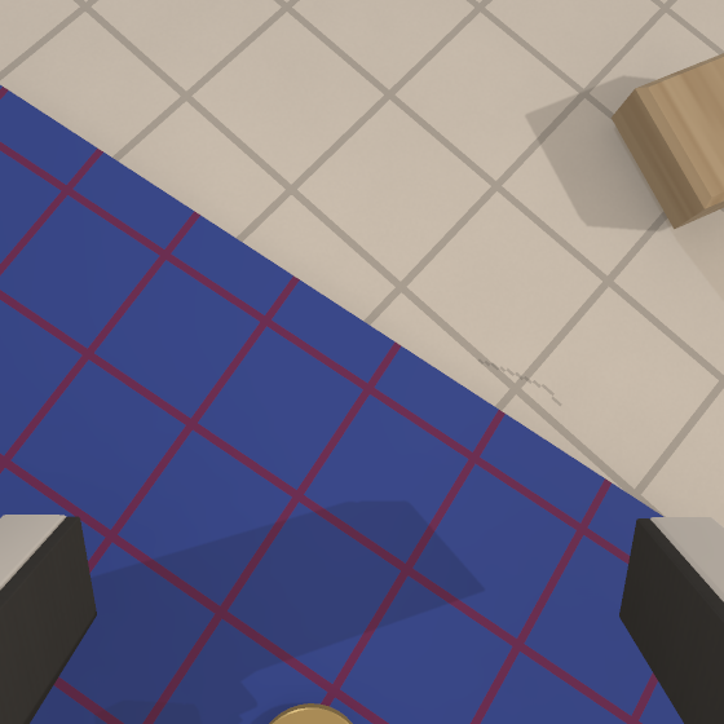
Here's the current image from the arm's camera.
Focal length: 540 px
### How far across, left or right, is the block from the jaws? No need to be exact.
Taken left-right from the claw, the block is located 6 cm right.

### By how much, and which way, is the spot at (270, 173) off to the side of the gripper? No need to be exact.
The side offset from the fingertips to the spot at (270, 173) works out to 2 cm left.

### Along the gripper's forward direction, how far do the fingertips have left to the block? No need to be exact.
Measured along the approach axis, the fingertips are short of the block by 5 cm.

### What's the hand-relative offset to the spot at (585, 13)? No need to be exact.
My fingers reach the spot at (585, 13) once I move 5 cm right, 9 cm up and 7 cm forward.

